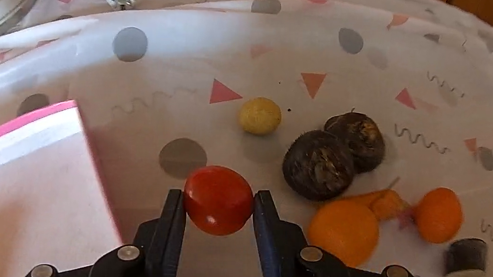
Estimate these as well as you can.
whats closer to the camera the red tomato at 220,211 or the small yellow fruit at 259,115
the red tomato
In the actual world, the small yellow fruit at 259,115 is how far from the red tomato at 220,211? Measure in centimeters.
approx. 9.8 centimeters
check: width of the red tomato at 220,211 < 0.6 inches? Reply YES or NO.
NO
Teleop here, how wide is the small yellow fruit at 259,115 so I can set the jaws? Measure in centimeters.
approx. 3.0 centimeters
